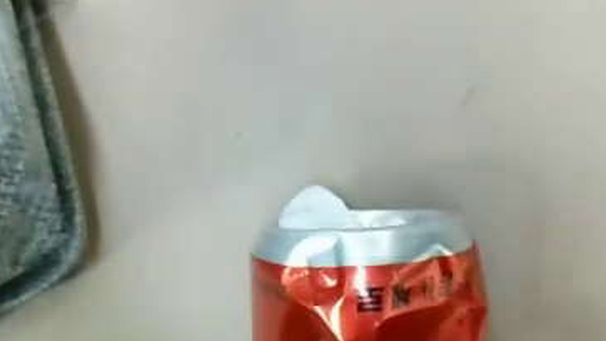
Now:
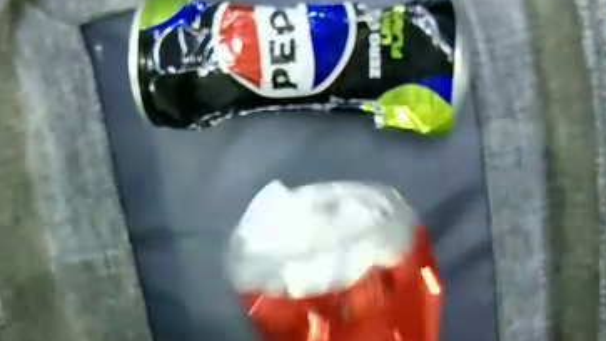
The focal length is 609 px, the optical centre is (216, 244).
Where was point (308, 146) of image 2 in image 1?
out of view
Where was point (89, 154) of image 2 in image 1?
out of view
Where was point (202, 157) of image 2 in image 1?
out of view
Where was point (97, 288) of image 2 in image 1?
out of view
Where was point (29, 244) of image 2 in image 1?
out of view
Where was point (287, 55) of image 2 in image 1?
out of view
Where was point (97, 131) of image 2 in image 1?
out of view
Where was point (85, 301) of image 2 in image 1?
out of view
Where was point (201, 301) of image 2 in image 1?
out of view
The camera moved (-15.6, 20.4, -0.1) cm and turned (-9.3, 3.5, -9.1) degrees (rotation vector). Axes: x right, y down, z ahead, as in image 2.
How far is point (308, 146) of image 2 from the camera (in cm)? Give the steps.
Match in image 1: out of view, so can't triangulate
Estimated depth ≈ 23.4 cm
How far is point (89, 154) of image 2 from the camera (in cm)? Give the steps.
Match in image 1: out of view, so can't triangulate
Estimated depth ≈ 25.9 cm
